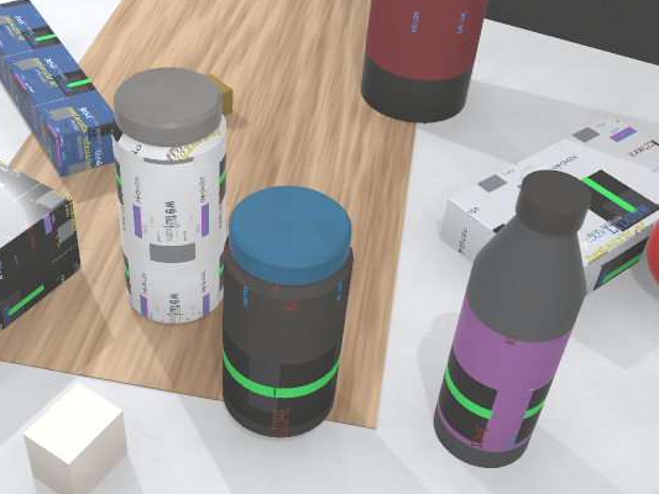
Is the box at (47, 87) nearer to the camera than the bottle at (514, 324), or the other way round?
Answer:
the bottle
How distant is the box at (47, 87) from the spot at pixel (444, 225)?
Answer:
30.6 cm
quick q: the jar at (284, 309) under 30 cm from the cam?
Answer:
nope
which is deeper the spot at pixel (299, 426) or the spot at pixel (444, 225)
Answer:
the spot at pixel (444, 225)
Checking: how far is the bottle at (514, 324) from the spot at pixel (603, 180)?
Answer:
24.8 cm
